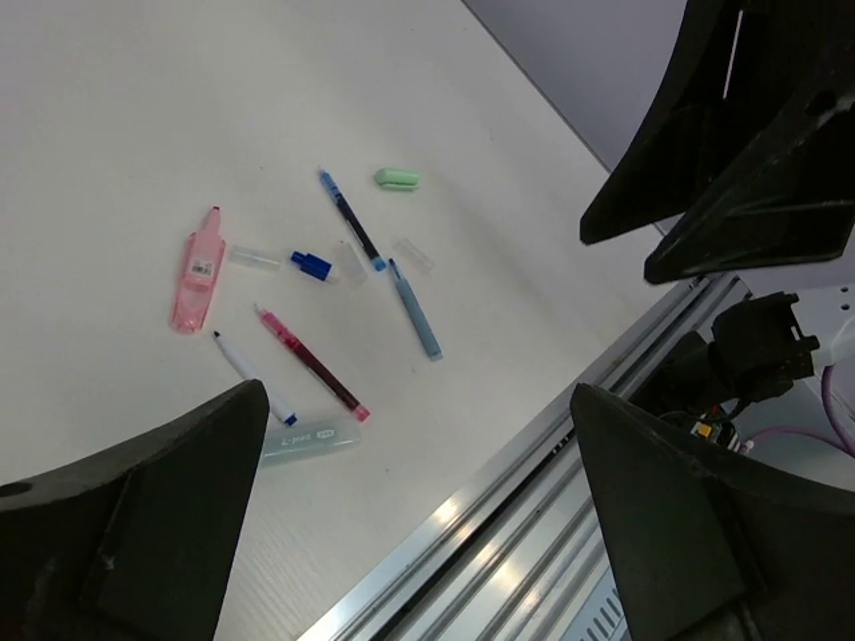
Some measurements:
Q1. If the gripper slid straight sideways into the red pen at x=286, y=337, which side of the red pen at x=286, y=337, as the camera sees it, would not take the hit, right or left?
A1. left

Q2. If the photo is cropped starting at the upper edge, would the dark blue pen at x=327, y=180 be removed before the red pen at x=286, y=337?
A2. yes

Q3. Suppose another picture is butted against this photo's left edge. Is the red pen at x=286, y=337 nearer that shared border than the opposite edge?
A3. yes

